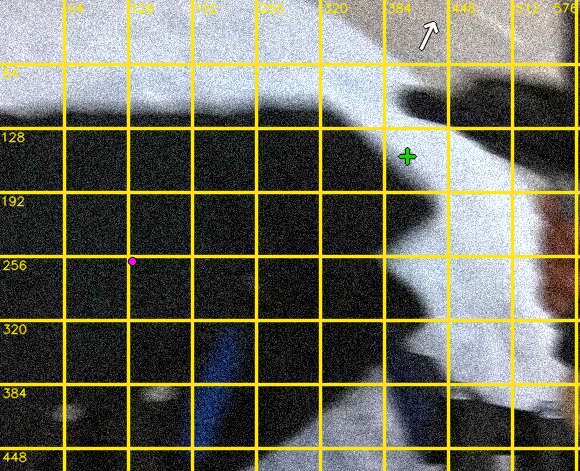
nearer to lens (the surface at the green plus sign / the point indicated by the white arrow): The surface at the green plus sign
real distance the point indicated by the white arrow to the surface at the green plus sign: 1.34 m
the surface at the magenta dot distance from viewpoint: 0.16 m
